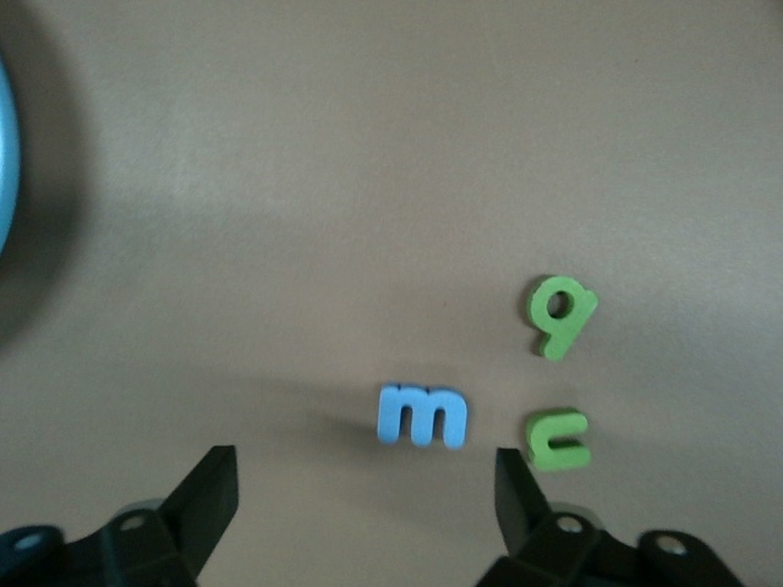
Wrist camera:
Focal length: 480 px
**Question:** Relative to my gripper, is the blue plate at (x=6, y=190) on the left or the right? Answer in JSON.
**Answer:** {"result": "left"}

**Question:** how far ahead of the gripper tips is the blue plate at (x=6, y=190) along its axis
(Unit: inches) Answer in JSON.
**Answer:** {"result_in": 0.6}

